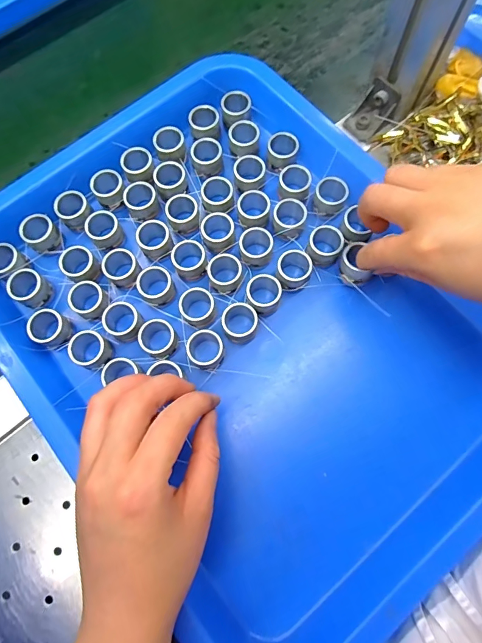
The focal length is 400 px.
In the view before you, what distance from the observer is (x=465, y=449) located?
0.268 metres

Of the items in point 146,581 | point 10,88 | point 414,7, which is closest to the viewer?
point 146,581

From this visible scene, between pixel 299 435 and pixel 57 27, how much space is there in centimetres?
45.0

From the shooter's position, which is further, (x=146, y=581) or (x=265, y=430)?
(x=265, y=430)

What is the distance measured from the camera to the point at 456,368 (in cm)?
28.2

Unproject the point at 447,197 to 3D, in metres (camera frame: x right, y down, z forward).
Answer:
(0.113, -0.068, 0.218)

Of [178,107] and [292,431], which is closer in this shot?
[292,431]

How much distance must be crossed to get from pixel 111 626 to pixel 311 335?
202mm

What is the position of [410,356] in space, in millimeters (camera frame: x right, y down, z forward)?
(123, 25, 287)

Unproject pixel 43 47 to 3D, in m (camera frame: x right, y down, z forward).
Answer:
(-0.192, -0.266, 0.386)

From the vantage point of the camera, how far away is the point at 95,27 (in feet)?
1.294

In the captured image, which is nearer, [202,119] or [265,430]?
[265,430]

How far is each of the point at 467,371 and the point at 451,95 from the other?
9.09 inches

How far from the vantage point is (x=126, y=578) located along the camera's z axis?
0.577ft

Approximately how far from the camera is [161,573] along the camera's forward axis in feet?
0.595

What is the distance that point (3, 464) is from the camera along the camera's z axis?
27.4cm

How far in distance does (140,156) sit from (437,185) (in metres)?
0.219

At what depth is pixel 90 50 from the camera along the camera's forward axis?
385mm

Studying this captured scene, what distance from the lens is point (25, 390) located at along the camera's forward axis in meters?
0.254

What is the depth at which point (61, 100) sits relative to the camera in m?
0.368

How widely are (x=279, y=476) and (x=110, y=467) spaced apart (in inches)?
4.90

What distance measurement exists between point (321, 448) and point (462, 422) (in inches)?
3.92

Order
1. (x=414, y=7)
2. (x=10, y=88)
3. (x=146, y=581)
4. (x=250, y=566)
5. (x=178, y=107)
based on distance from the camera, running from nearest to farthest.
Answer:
(x=146, y=581), (x=250, y=566), (x=414, y=7), (x=178, y=107), (x=10, y=88)
